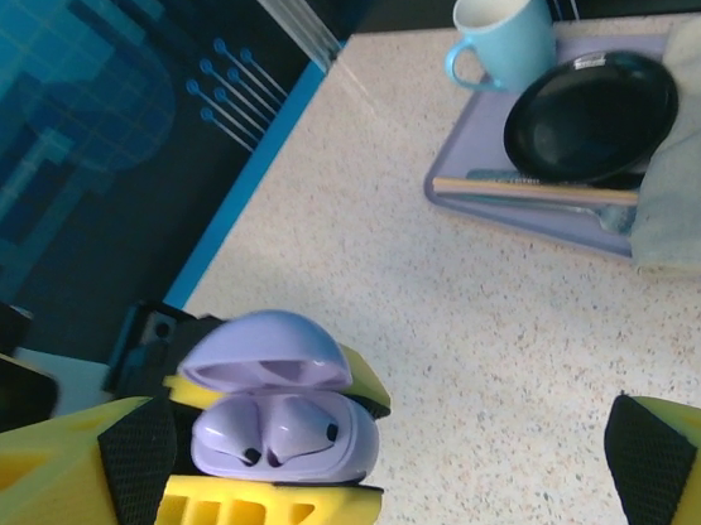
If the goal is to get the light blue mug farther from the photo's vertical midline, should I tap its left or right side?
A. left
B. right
A

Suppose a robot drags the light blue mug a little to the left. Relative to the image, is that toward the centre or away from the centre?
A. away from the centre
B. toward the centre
B

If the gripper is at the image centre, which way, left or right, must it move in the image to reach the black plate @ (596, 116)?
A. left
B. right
B

